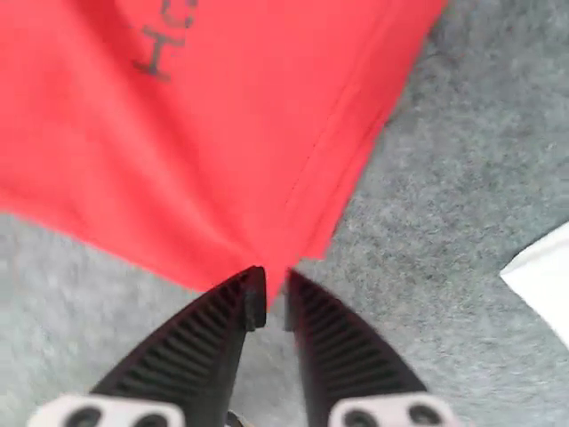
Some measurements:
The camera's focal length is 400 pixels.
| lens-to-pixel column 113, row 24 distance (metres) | 0.155 |
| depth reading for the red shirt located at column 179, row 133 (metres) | 0.175 |
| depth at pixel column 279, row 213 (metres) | 0.191 |
